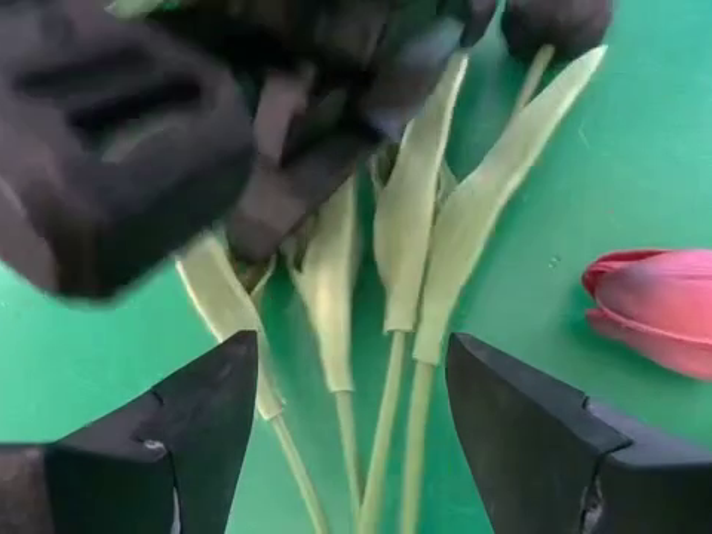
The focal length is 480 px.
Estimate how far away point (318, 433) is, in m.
0.172
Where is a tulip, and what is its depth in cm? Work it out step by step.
Position in the image: (686, 301)
Opposite edges: (681, 251), (681, 373)
Size in pixels = 373 − 251 = 122 px
True size ≈ 3.3 cm
Depth = focal length × true size / size in pixels = 480 × 3.3 / 122 = 13.0 cm
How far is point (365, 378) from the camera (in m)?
0.172
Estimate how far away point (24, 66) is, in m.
0.050
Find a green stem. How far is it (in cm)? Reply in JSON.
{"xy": [422, 384], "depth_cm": 16.5}
